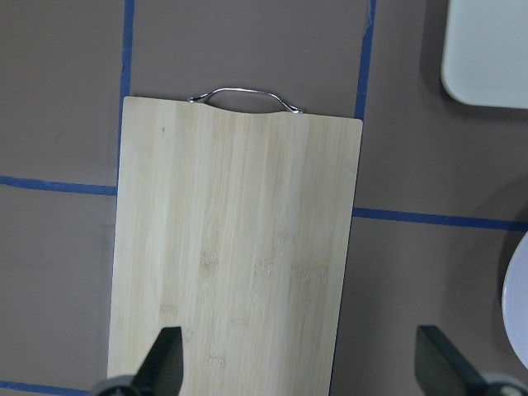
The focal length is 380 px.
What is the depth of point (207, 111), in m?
0.387
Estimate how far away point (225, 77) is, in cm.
38.9
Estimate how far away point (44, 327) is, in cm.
42.7
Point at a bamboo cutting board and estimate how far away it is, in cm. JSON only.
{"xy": [240, 248], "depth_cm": 40.0}
